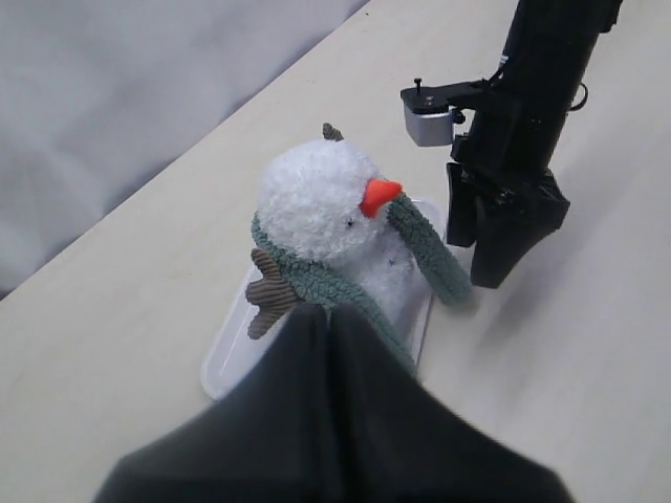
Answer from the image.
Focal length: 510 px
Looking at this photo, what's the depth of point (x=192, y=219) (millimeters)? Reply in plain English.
Along the camera's viewing axis, point (x=192, y=219) is 648 mm out.
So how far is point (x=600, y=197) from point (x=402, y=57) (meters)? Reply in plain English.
The straight-line distance between point (x=600, y=197) and point (x=402, y=57) is 0.367 m.
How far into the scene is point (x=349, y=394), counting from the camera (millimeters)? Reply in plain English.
The camera is separated from point (x=349, y=394) by 79 mm.
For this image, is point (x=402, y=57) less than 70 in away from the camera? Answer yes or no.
Yes
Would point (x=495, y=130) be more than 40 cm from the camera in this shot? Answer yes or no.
No
